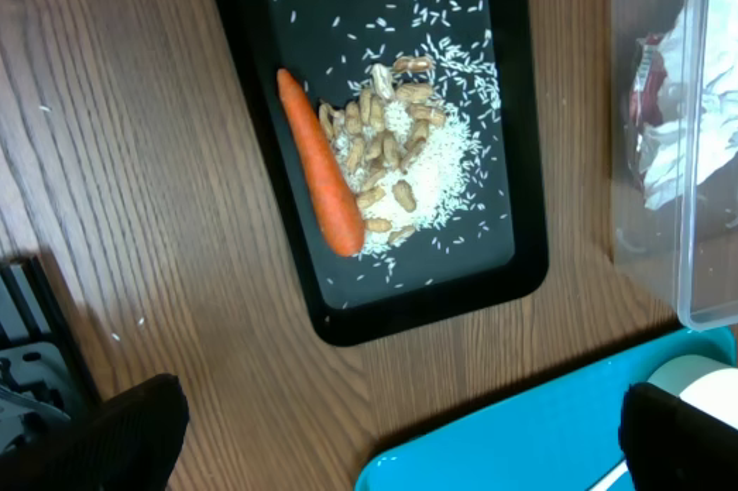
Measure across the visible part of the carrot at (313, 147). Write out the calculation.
Physical size ~ 13.4 cm
Opposite edges: (286, 69), (352, 255)
Size in the image = sqrt((352 - 286)**2 + (255 - 69)**2) = 197 px
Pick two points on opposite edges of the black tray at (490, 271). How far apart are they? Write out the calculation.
Physical size ~ 20.1 cm
Opposite edges: (267, 165), (537, 143)
Size in the image = sqrt((537 - 267)**2 + (165 - 143)**2) = 271 px
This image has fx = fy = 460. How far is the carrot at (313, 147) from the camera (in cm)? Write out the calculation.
Distance = focal length * physical size / size in the image = 460 * 13.4 / 197 = 31.3 cm
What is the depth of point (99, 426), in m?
0.070
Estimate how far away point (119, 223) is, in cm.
31.9
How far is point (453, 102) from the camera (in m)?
0.336
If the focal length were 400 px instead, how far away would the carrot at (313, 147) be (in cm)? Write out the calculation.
Distance = focal length * physical size / size in the image = 400 * 13.4 / 197 = 27.2 cm
